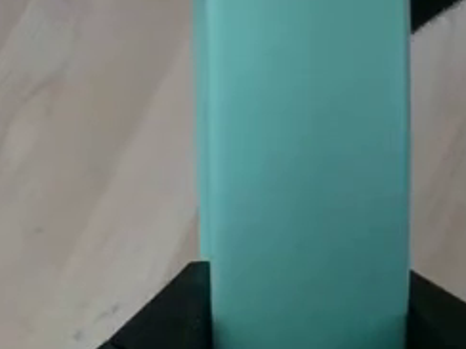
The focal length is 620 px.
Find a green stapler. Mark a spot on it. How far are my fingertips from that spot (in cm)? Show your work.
Where the fingertips would meet: at (293, 284), depth ≈ 11.0 cm
Green stapler: at (302, 113), depth ≈ 8.1 cm
Forward = object depth − fingertip depth = 8.1 − 11.0 = -2.9 cm
Right of the fingertips ≈ -0.1 cm
Down from the fingertips ≈ -2.7 cm
Straight-line distance = √(forward² + right² + down²) = √((-2.9)² + (-0.1)² + (-2.7)²) = 4.0 cm
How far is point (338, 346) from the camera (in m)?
0.082
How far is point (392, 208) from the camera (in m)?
0.082
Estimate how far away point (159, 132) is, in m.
0.303
